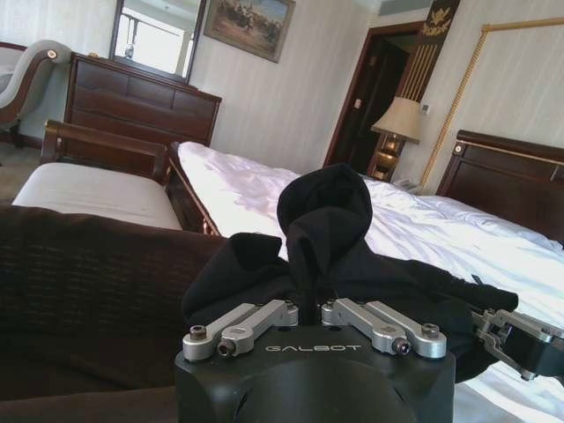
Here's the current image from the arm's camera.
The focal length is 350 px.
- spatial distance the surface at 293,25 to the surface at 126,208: 3190 mm
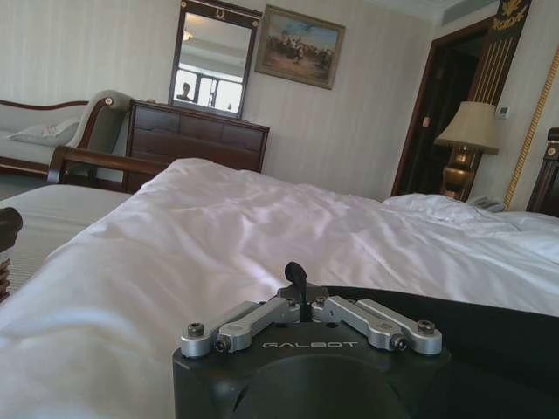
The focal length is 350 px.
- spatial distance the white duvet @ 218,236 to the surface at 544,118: 2518 mm
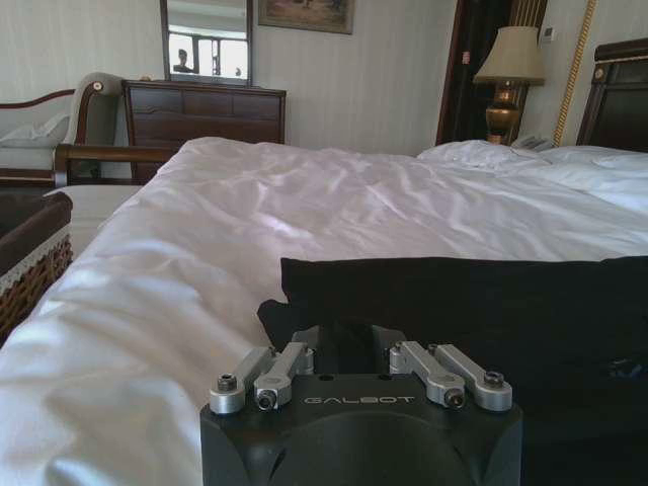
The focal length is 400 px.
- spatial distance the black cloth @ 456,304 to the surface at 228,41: 3485 mm
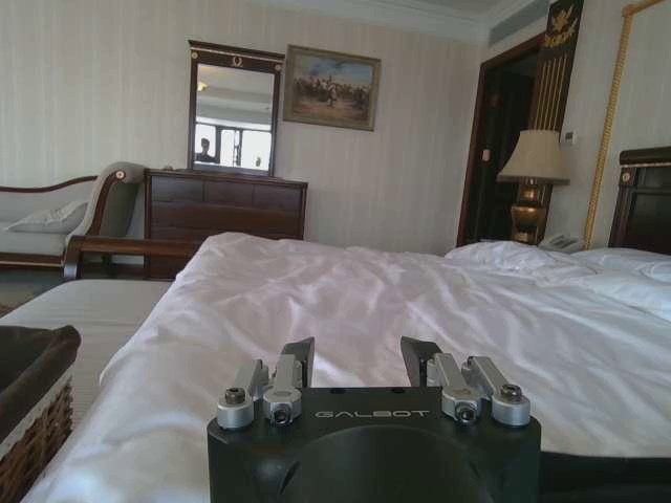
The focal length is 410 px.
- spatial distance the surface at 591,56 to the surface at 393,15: 1703 mm
